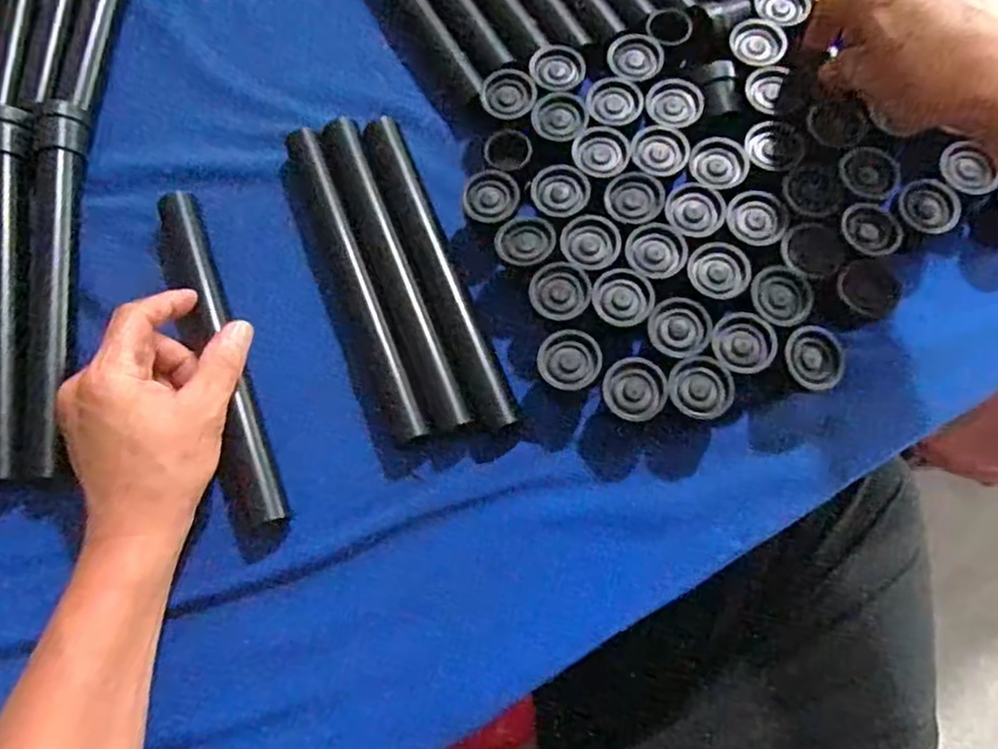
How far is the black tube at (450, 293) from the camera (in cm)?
42.5
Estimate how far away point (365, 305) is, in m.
0.42
